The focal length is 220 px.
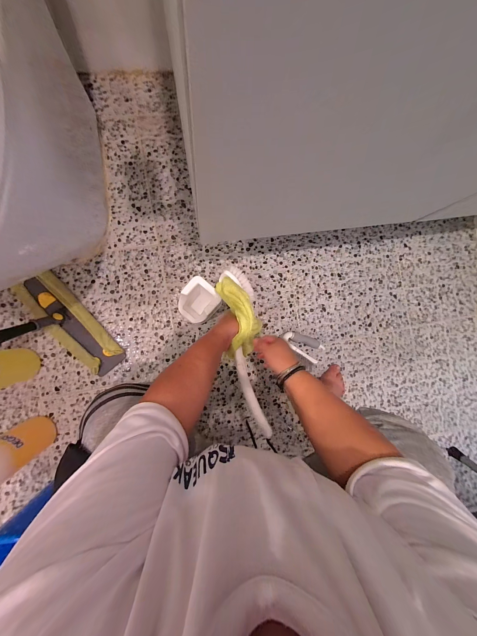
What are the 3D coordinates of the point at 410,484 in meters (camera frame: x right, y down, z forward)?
(0.181, 0.176, 0.231)

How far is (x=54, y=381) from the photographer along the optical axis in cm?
63.2

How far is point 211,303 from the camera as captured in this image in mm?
594

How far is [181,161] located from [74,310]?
54.2 cm

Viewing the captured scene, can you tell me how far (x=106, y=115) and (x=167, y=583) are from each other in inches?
38.68

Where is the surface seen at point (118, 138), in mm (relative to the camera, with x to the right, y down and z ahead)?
(-360, -538, 656)

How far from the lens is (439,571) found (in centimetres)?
15.3

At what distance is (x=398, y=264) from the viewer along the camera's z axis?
0.765m

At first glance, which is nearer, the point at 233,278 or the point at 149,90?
the point at 233,278

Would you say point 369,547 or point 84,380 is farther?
point 84,380

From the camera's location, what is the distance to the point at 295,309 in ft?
2.365

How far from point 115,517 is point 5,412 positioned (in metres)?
0.744

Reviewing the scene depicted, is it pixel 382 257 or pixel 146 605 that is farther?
pixel 382 257

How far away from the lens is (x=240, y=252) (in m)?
0.703

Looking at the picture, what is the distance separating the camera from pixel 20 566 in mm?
132

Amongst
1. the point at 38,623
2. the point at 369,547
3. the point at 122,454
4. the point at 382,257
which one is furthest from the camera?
the point at 382,257

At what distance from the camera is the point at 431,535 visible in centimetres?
18.4

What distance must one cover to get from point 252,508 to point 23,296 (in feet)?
2.581

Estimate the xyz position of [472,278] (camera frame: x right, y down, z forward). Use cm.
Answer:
(84.2, -14.4, 78.9)

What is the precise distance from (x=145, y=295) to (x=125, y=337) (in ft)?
0.461

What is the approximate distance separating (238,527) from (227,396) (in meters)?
0.527

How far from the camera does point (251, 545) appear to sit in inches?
6.56

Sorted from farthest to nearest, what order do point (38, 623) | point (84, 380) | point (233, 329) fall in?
point (84, 380)
point (233, 329)
point (38, 623)
